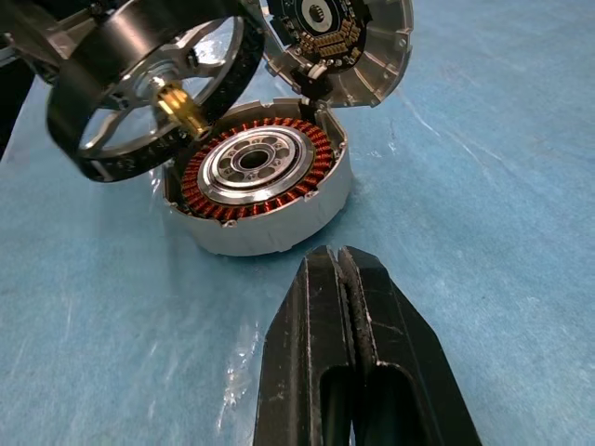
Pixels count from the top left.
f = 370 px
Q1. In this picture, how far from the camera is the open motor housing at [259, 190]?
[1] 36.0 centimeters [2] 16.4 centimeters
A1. 2

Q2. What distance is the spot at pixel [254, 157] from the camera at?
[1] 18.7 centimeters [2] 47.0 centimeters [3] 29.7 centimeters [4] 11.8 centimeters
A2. 1

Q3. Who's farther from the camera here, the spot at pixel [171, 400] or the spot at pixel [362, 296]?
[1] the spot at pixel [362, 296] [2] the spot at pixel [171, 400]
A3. 2

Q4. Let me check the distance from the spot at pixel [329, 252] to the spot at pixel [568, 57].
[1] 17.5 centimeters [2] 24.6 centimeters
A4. 2

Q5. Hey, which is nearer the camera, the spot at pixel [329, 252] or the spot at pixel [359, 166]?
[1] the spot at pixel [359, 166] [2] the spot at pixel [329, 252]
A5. 2

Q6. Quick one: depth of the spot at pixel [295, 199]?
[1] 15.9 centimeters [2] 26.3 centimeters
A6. 1

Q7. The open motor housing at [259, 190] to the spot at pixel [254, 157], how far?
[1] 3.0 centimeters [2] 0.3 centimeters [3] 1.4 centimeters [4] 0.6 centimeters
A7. 1

